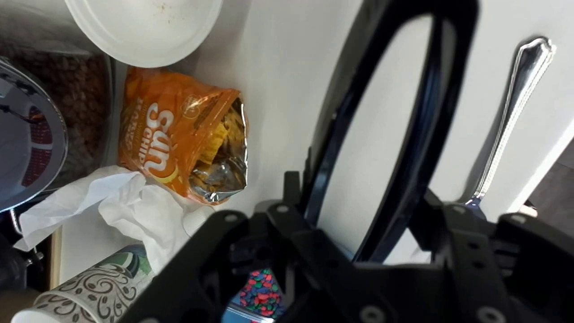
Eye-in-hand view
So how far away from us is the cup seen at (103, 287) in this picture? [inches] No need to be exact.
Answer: 13 in, roughly.
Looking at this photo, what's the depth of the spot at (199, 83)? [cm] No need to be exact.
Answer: Somewhere near 27 cm.
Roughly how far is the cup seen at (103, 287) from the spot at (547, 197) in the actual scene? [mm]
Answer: Best guess: 1272 mm.
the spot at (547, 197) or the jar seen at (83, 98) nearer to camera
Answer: The jar seen at (83, 98) is closer.
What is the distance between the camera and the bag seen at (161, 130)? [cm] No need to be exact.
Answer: I'd say 27 cm.
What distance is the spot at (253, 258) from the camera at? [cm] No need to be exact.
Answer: About 12 cm from the camera.
